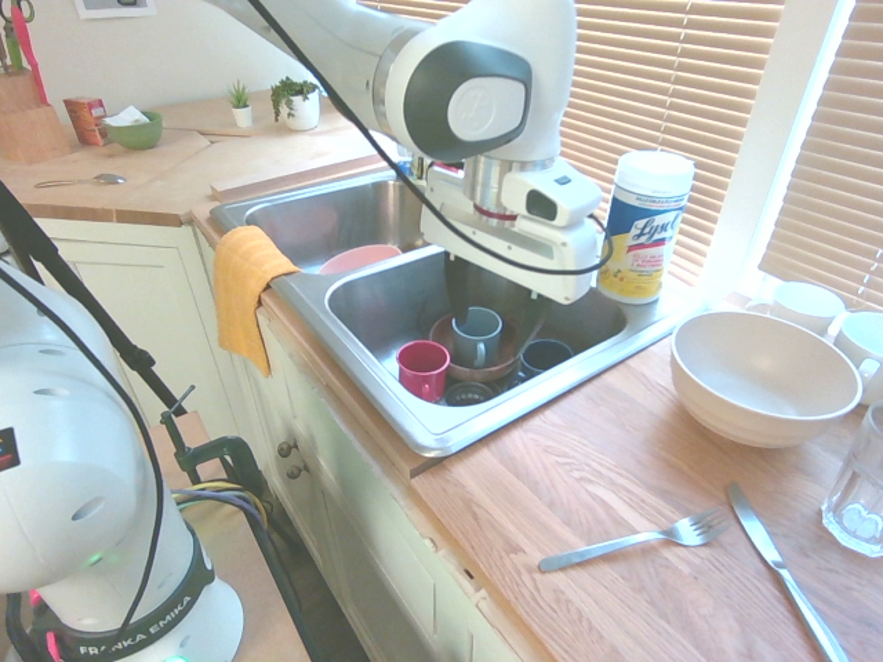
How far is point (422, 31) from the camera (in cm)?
36.7
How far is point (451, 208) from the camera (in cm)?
55.0
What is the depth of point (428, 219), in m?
0.574
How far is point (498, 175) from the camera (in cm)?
46.3
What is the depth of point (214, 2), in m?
0.370
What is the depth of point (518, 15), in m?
0.389
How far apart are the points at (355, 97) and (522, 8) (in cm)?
14.0
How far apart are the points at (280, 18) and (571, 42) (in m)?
0.218
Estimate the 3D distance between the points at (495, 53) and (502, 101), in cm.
3.2
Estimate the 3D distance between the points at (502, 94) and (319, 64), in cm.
15.8
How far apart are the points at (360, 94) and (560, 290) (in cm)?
23.7
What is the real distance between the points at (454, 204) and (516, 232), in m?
0.076
